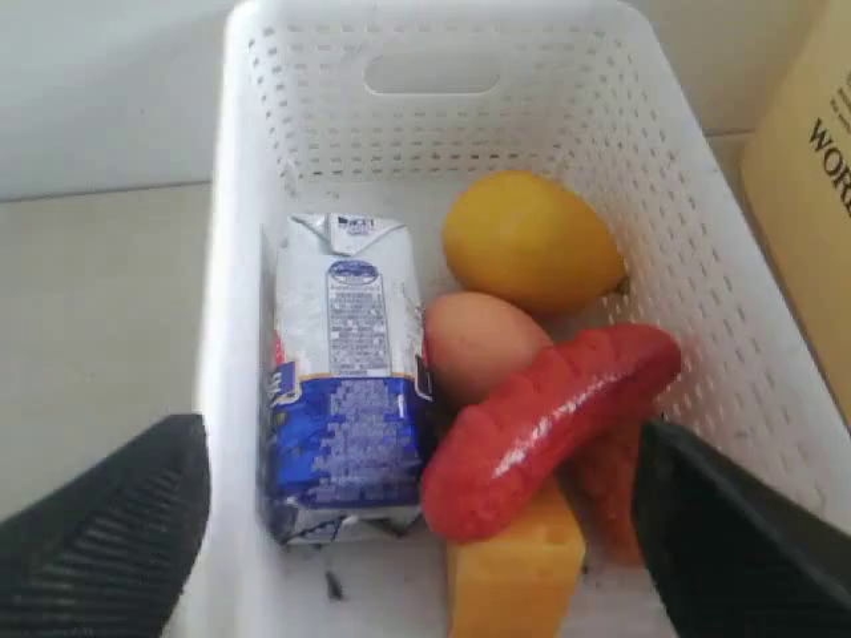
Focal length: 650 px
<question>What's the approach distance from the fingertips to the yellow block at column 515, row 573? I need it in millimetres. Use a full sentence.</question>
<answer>To be level with the yellow block at column 515, row 573, the gripper must still advance 31 millimetres.</answer>
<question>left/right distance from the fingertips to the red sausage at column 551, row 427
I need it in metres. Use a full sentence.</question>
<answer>Laterally, the red sausage at column 551, row 427 lies away from the gripper tips by 0.032 metres to the right.</answer>
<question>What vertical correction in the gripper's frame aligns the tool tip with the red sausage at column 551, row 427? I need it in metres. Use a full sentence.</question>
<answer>The gripper's vertical error to the red sausage at column 551, row 427, expressed in its own frame, is 0.024 metres down.</answer>
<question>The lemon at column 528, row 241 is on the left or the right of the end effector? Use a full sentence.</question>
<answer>Measured against the claw, the lemon at column 528, row 241 lies right.</answer>
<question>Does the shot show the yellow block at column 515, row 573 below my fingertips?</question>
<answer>Yes.</answer>
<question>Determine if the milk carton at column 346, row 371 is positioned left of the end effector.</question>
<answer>Yes</answer>
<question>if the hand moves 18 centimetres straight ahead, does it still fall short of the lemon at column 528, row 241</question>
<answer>No</answer>
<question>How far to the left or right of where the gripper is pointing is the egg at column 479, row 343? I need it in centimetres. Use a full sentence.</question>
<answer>Measured left/right from the fingertips, the egg at column 479, row 343 sits 1.7 centimetres to the right.</answer>
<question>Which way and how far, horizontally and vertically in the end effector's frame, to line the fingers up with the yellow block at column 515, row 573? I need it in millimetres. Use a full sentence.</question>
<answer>The in-plane displacement from the gripper axis to the yellow block at column 515, row 573 amounts to 22 millimetres to the right and 55 millimetres down.</answer>
